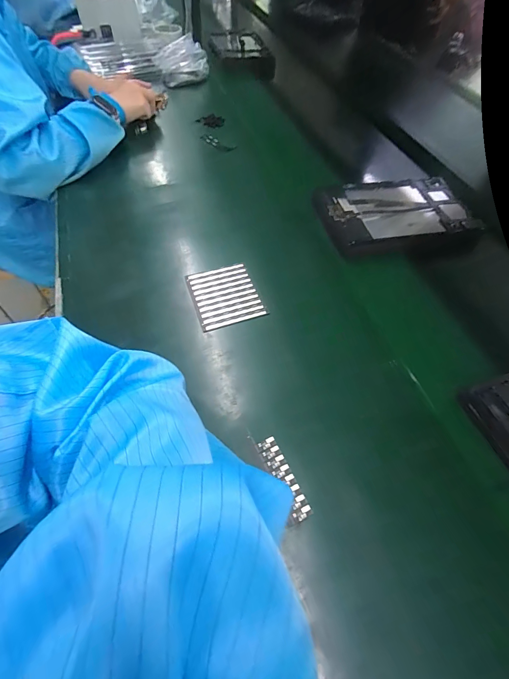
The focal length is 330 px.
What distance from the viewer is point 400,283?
0.496 m

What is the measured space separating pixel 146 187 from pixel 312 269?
32.6cm

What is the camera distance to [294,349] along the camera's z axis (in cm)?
52.2

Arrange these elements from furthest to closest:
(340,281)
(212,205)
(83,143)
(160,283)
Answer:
(212,205), (83,143), (340,281), (160,283)

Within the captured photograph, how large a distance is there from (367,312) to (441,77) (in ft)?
3.418

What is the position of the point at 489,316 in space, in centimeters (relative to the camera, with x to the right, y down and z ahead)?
(34.6, -3.4, 48.7)

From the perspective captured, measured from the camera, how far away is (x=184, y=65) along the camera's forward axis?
2.641 ft

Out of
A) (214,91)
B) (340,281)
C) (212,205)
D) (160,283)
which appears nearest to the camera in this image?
(160,283)

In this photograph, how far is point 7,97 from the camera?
48.3 cm

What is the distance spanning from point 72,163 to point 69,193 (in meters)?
0.047

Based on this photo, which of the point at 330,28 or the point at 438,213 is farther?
the point at 330,28

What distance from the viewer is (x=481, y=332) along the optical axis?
482mm

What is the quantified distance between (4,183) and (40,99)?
0.462 ft

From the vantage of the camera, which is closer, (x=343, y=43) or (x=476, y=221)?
(x=476, y=221)

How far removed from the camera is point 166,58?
0.792 m

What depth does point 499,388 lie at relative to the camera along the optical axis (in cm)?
36.4

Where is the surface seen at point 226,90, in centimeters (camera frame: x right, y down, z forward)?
(-7.8, -68.7, 91.1)

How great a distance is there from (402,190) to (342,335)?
288 millimetres

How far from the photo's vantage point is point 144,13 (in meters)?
1.054

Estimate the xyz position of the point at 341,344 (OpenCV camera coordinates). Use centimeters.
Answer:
(13.5, 0.7, 51.2)

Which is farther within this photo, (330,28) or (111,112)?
(330,28)

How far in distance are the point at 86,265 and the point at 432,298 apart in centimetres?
51.3

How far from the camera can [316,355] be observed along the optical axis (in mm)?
520
